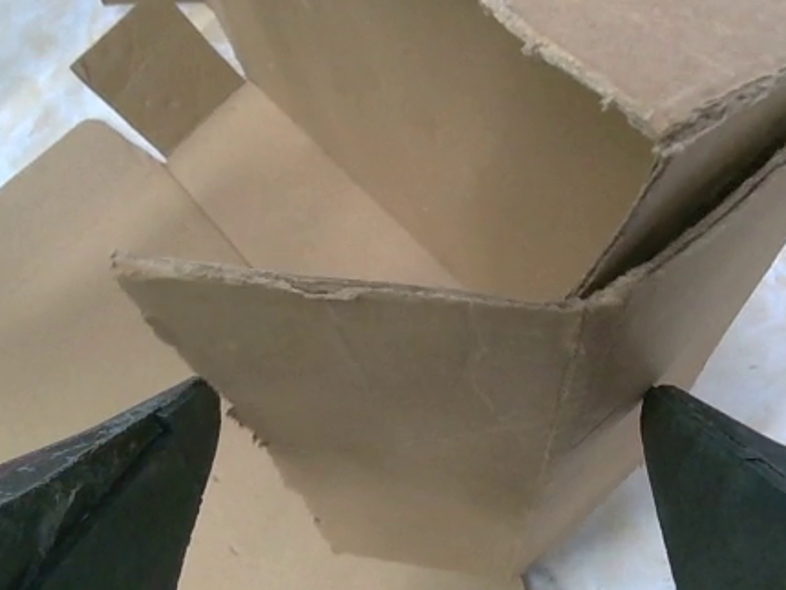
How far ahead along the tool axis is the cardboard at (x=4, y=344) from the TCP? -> Approximately 12.1 cm.
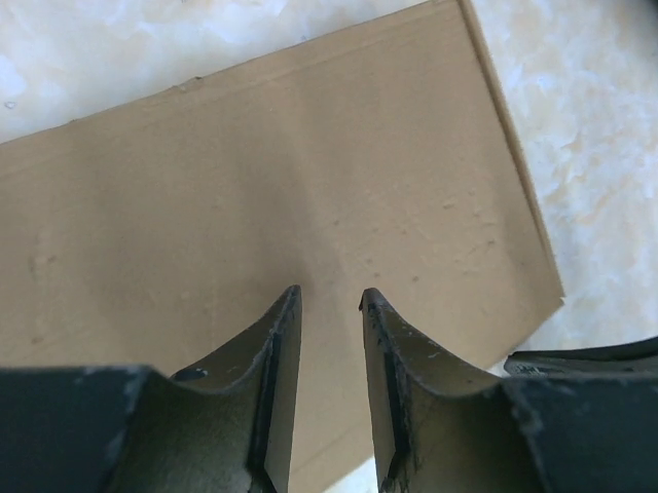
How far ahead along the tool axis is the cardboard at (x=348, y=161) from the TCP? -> Approximately 6.4 cm.
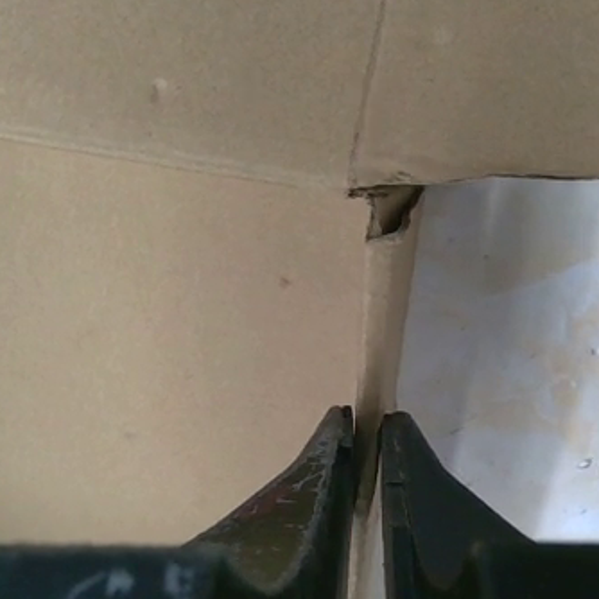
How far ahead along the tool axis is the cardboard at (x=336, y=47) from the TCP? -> Approximately 3.1 cm.
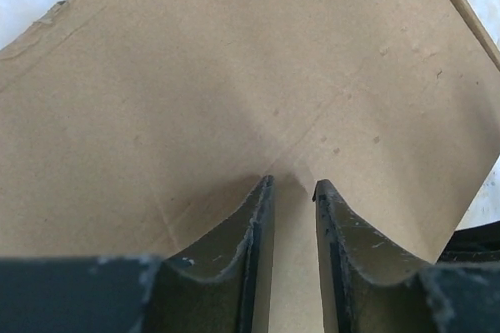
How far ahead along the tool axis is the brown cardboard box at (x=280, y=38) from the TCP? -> Approximately 5.5 cm.
